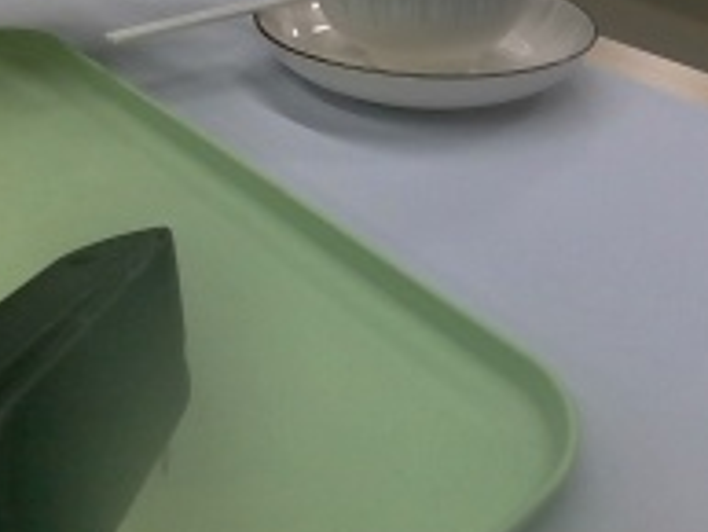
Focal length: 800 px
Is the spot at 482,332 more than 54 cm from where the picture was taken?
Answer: no
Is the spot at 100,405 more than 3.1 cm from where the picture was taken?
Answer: yes
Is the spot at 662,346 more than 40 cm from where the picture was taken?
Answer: no
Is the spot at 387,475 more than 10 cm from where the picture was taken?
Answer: yes
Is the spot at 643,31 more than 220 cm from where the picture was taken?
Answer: no
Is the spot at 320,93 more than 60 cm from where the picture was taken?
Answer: no
